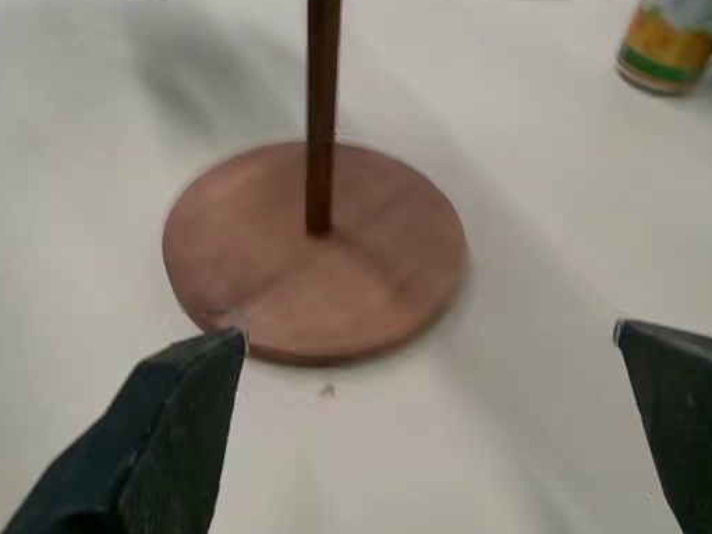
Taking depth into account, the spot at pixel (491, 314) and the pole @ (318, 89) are 125 millimeters apart.
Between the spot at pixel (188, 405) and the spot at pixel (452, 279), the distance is 192 millimeters.
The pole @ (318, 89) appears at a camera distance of 212 millimeters.
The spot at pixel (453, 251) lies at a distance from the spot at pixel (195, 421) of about 204 millimeters.
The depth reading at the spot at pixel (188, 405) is 74 millimeters.
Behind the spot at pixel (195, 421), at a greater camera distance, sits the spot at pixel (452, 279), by 177 millimeters.
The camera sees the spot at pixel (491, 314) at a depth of 253 millimeters.
